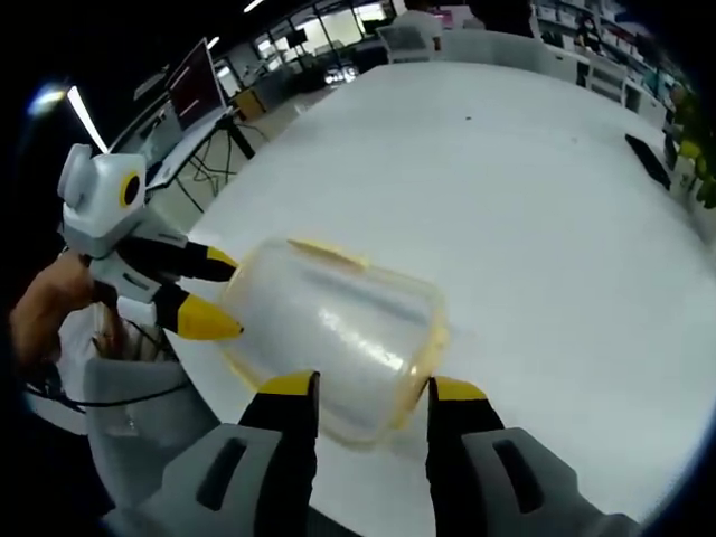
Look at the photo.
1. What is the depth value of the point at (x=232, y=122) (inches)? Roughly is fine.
The camera is 23 in from the point at (x=232, y=122).
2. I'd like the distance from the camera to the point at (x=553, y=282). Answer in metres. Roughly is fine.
Close to 0.17 m.
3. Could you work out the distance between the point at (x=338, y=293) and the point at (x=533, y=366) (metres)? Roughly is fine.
They're about 0.18 m apart.
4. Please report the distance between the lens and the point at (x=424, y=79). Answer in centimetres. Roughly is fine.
Approximately 52 cm.
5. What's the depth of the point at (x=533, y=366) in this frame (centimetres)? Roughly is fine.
Around 15 cm.
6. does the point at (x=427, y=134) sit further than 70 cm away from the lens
No
